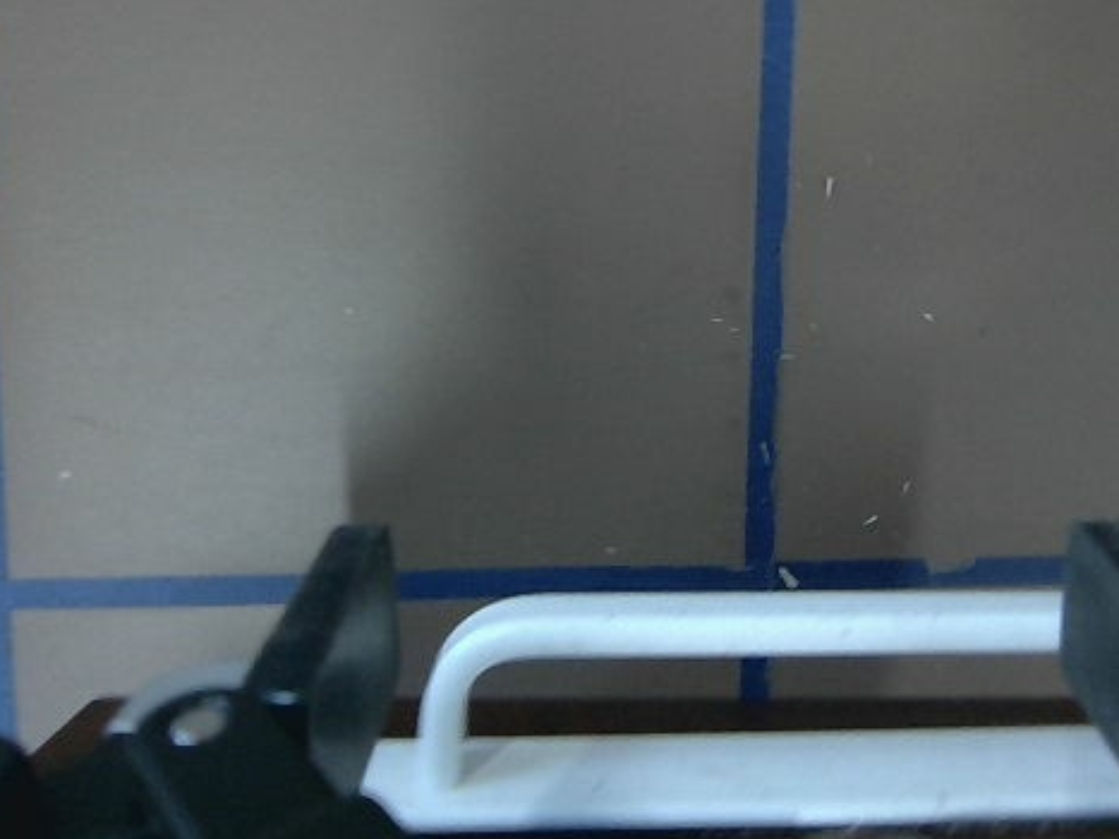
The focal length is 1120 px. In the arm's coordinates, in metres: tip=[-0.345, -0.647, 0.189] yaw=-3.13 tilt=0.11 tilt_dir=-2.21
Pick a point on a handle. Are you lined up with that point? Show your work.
Handle: at (823, 622)
Spot straight below the gripper: (661, 314)
Gap right in the picture ≈ 0.022 m
Gap up in the picture ≈ -0.033 m
Picture right, in the arm's axes = (cos(yaw), sin(yaw)) = (cos(-3.13), sin(-3.13)) = (-1.000, -0.012)
Picture up, in the arm's axes = (-sin(yaw), cos(yaw)) = (0.012, -1.000)
Move = gap right · picture right + gap up · picture up = 0.022 · (-1.000, -0.012) + (-0.033) · (0.012, -1.000) = (-0.022, 0.033) m
Goal = tip + move = (-0.345, -0.647) + (-0.022, 0.033) = (-0.367, -0.614) m
Distance to move = √((-0.022)² + 0.033²) = 0.040 m
Lined up (within 0.02 m)? 0.040 ≥ 0.02, so no
